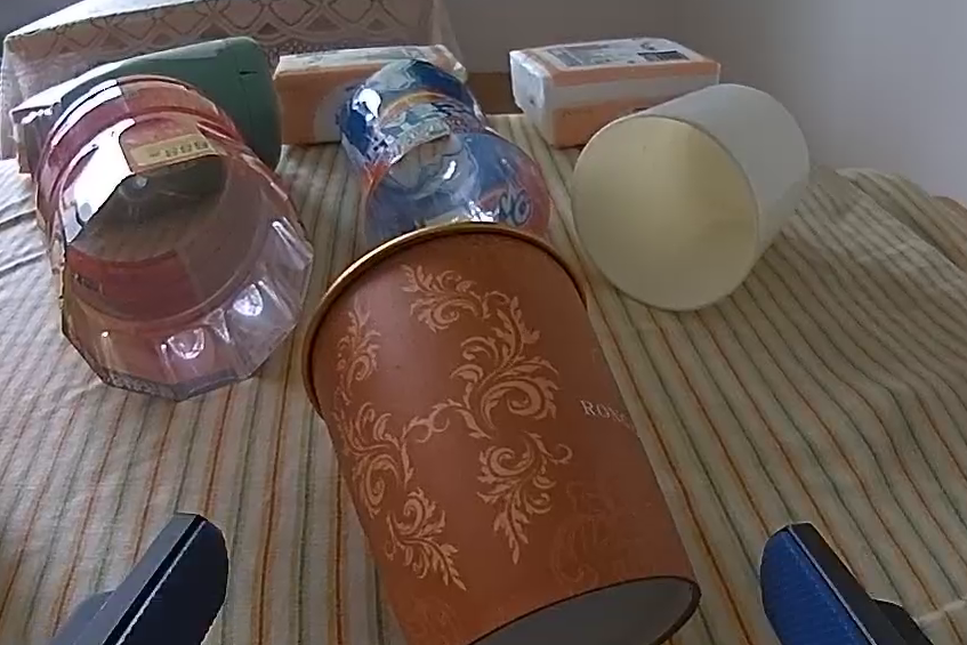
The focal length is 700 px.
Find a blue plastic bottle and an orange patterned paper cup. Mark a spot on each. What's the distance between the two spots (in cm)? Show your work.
Blue plastic bottle: at (446, 171), depth ≈ 23.4 cm
Orange patterned paper cup: at (492, 457), depth ≈ 11.5 cm
Gap across the image ≈ 7.4 cm
Depth gap = 23.4 - 11.5 = 11.9 cm
Straight-line distance = √(gap across the image² + depth gap²) = √(7.4² + 11.9²) = 14.0 cm
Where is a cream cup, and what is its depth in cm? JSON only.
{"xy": [686, 194], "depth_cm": 23.5}
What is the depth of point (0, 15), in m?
1.361
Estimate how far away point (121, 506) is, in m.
0.169
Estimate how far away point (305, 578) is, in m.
0.156
